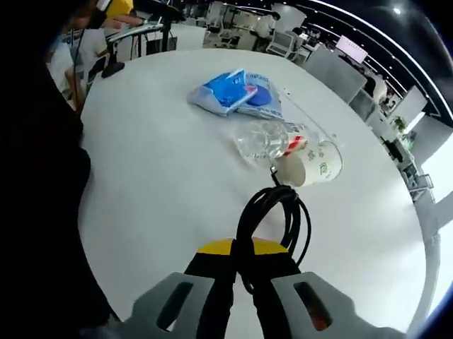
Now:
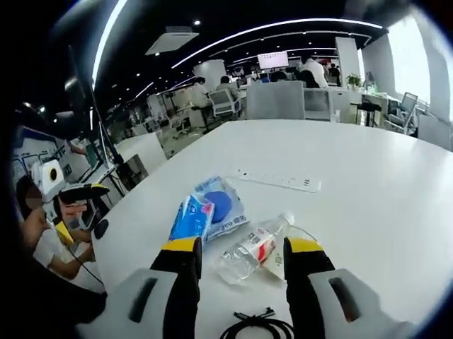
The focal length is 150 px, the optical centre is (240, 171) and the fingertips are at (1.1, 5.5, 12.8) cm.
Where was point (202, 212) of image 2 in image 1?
[243, 89]
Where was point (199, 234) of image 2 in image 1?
[232, 102]
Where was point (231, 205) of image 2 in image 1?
[270, 102]
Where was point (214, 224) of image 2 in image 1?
[248, 104]
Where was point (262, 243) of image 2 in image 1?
[299, 135]
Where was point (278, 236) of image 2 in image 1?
[311, 142]
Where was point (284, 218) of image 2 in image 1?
[317, 136]
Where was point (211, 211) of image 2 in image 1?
[252, 92]
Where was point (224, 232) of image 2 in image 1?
[259, 112]
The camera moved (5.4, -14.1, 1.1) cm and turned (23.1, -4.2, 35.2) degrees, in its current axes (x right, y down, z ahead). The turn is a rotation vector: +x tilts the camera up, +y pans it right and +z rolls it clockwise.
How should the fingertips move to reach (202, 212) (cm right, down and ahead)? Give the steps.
Same point in image 1: (243, 89)
Lens distortion: too large to triangulate
Depth by eye ≈ 34.8 cm
Right of the camera ≈ -9.1 cm
Down from the camera ≈ 10.0 cm
From the fingertips = (right, down, depth) − fingertips = (-9.1, 10.0, 34.8) − (1.1, 5.5, 12.8) = (-10.2, 4.5, 22.0) cm
Between the fingers? no
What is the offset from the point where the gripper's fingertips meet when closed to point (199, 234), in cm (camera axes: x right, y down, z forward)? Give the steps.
Same point in image 1: (232, 102)
Lens distortion: too large to triangulate
Depth by eye ≈ 30.3 cm
Right of the camera ≈ -8.9 cm
Down from the camera ≈ 14.0 cm
From the fingertips = (right, down, depth) − fingertips = (-8.9, 14.0, 30.3) − (1.1, 5.5, 12.8) = (-10.0, 8.5, 17.5) cm
Between the fingers? no
